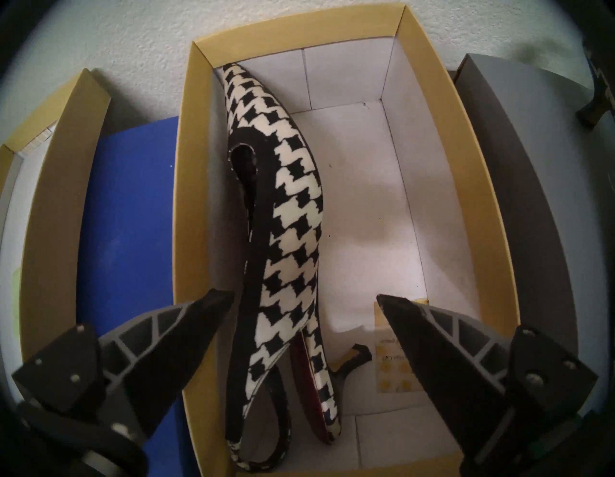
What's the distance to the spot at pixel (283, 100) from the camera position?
206 millimetres
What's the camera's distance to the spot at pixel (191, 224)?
118 millimetres
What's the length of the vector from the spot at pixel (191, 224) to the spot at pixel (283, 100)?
152 millimetres
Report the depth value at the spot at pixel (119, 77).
158 millimetres
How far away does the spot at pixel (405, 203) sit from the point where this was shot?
198 millimetres
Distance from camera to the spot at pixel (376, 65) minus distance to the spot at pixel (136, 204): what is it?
41 millimetres
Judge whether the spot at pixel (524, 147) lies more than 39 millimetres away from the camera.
yes
